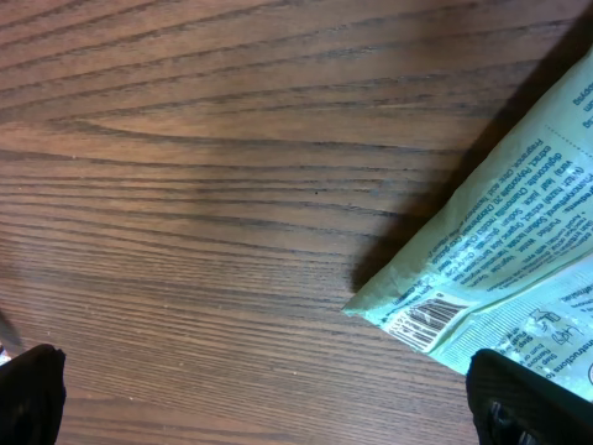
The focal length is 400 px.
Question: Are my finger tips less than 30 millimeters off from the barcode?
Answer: no

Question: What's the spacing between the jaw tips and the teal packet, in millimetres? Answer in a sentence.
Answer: The teal packet lies roughly 80 millimeters from the fingertips.

